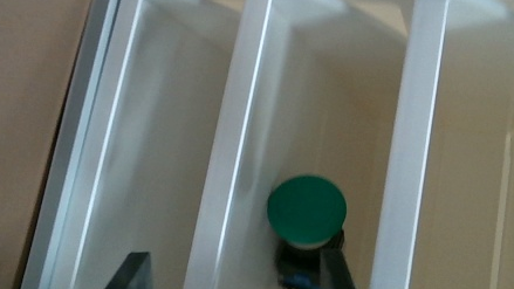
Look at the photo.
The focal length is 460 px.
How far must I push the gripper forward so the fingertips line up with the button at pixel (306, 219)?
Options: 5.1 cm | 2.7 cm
5.1 cm
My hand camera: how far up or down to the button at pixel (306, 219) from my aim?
Up 0.2 cm.
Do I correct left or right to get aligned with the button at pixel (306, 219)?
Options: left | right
right
